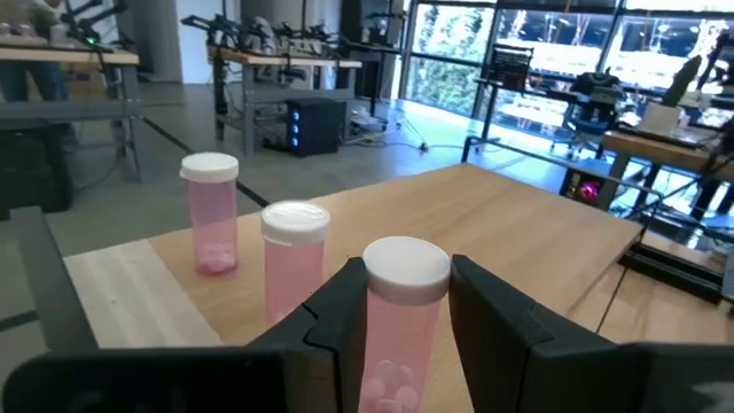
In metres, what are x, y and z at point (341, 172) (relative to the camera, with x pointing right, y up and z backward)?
(-0.245, 0.309, -3.077)

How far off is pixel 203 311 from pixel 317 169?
297.9 cm

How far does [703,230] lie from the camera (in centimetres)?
205.3

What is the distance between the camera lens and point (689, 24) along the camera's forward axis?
3071mm

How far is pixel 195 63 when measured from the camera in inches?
194.78

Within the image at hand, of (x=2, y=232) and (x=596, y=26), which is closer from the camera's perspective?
(x=2, y=232)

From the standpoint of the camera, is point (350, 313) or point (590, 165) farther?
point (590, 165)

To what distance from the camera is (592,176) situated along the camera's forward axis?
87.03 inches

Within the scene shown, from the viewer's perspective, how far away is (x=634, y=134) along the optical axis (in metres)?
1.690

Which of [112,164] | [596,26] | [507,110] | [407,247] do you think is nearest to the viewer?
[407,247]

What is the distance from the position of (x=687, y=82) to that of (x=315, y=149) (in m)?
2.559

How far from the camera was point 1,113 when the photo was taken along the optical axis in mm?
2022

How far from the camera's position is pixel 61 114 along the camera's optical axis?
2245 millimetres

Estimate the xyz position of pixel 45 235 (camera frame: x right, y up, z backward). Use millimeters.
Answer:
(-141, -11, -159)

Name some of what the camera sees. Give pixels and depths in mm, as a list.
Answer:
- white cap (404,263): 104 mm

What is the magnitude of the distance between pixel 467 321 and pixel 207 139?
380.0 centimetres

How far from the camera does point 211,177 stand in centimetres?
17.5

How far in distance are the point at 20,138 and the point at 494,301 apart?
105.17 inches
